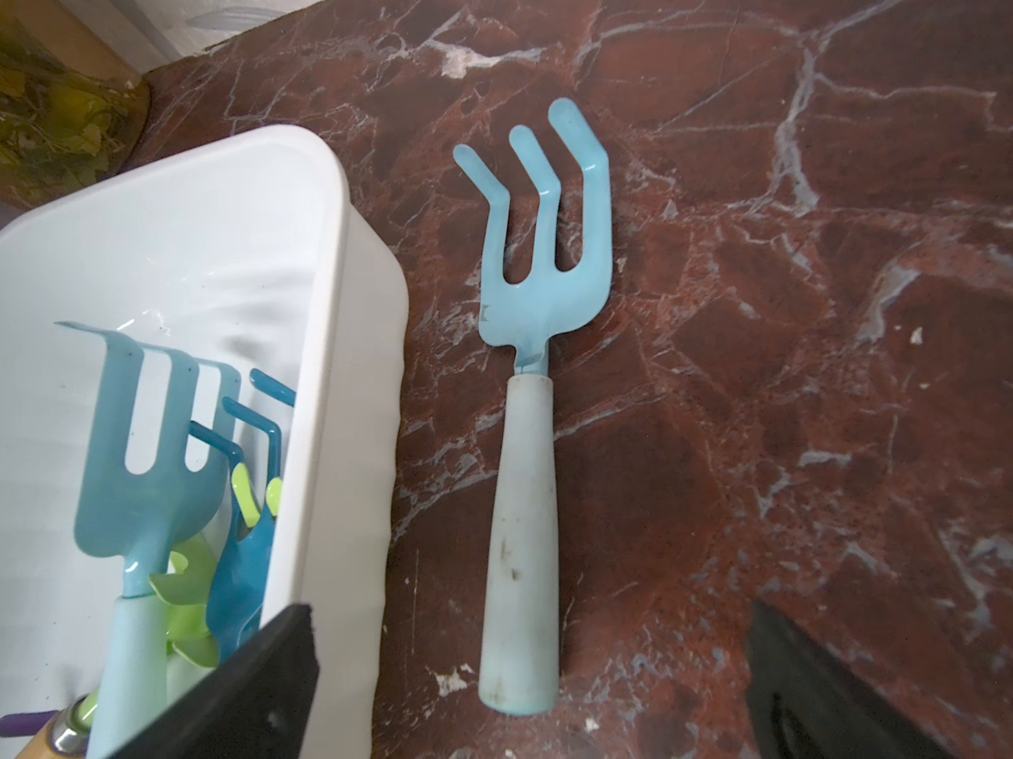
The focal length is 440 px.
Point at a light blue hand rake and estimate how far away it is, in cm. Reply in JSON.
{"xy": [555, 301], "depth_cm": 18.1}
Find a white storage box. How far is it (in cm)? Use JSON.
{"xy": [218, 253], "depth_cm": 22.9}
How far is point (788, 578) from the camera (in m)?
0.14
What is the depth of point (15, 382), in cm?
23.3
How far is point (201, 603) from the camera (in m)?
0.18
